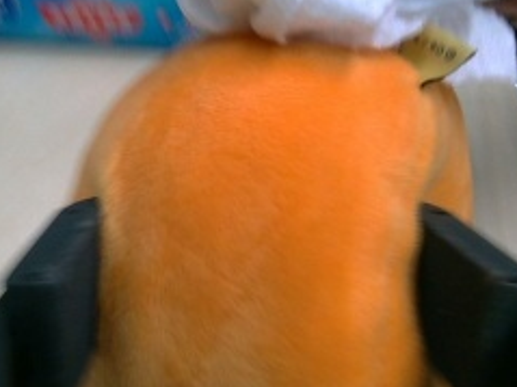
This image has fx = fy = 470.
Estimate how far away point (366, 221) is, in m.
0.089
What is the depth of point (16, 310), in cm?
6.6
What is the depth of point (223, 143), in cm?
9.8
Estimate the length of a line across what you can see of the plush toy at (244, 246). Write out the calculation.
True size ~ 5.6 cm
Opposite edges: (103, 242), (416, 253)
Apparent size = sqrt((416 - 103)**2 + (253 - 242)**2) = 313 px
